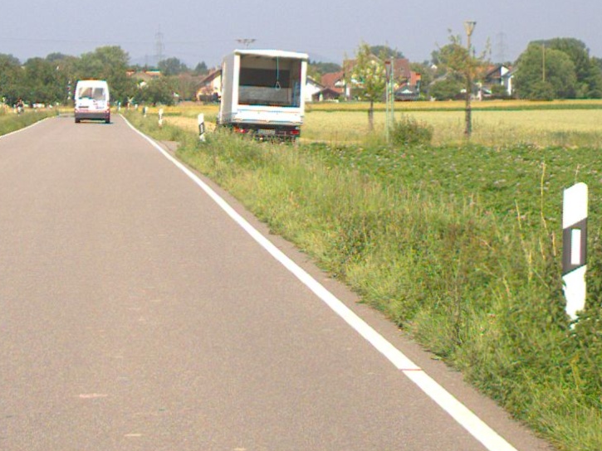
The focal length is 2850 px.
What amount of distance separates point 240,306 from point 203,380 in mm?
5103

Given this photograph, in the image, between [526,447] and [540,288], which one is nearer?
[526,447]

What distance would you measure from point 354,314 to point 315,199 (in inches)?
616

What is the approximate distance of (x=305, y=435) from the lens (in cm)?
1270

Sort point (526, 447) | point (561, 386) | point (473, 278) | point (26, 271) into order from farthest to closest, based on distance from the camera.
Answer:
point (26, 271), point (473, 278), point (561, 386), point (526, 447)

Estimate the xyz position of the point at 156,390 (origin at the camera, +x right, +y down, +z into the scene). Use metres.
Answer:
(-0.74, 0.84, 14.52)

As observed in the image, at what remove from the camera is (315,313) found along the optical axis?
1982cm

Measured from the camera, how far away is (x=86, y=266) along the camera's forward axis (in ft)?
81.1

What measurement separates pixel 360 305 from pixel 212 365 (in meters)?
4.80

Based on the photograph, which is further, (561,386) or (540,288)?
(540,288)

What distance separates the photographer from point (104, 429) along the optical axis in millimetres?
12820

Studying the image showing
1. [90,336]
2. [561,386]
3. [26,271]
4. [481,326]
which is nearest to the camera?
[561,386]

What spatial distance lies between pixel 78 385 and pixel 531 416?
2550 millimetres

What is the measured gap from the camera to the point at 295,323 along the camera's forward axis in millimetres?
18889

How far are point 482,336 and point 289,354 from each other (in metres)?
1.15

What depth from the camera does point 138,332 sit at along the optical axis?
17998mm

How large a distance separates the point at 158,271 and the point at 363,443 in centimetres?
1171

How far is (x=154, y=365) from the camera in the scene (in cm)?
1579

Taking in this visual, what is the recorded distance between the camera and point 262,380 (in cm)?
1502

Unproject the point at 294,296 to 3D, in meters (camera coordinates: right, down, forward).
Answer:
(-0.05, 0.52, 21.19)

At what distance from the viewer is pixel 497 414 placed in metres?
13.7

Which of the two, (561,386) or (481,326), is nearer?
(561,386)

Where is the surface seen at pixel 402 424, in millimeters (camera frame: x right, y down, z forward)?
(464, 914, 13197)
